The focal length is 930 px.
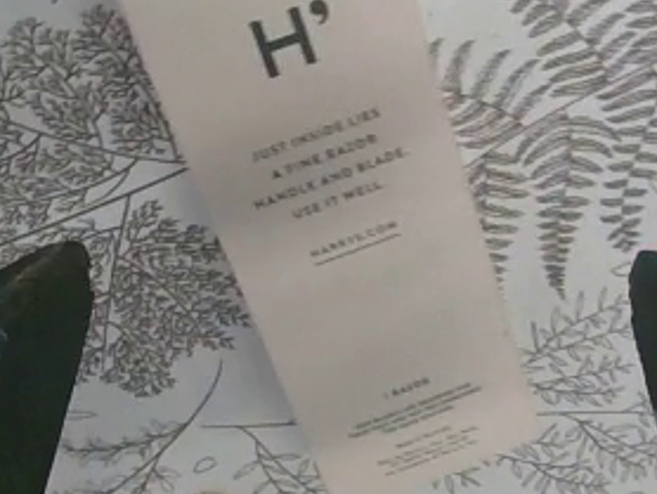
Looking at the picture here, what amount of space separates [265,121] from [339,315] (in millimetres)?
52

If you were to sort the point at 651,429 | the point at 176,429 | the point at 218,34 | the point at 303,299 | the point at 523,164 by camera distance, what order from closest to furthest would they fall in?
the point at 218,34
the point at 303,299
the point at 523,164
the point at 176,429
the point at 651,429

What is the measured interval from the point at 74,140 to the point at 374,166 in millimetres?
74

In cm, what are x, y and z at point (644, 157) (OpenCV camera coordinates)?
(8.5, -2.4, 24.5)

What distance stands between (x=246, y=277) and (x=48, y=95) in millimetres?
64

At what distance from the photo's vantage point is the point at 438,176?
0.697ft

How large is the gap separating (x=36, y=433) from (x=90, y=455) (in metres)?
0.14

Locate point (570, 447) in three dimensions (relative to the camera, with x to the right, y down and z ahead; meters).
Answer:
(0.075, 0.061, 0.288)

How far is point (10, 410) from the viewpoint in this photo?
0.12m

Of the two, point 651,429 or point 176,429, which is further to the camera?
point 651,429

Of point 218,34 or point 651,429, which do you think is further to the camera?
point 651,429

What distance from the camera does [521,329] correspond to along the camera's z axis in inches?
10.48

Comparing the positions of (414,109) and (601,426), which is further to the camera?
(601,426)

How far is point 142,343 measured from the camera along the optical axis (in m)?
0.25

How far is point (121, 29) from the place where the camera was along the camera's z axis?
0.21 metres

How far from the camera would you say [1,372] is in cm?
11.8

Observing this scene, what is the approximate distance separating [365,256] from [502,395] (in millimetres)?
59

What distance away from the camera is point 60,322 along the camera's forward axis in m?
0.14

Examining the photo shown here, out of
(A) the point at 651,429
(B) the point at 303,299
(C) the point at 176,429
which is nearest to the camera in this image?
(B) the point at 303,299

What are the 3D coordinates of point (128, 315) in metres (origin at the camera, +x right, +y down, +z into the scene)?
(-0.052, 0.018, 0.248)

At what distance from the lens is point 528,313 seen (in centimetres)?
26.4

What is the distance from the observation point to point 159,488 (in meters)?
0.28

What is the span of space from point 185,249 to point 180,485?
0.08 m
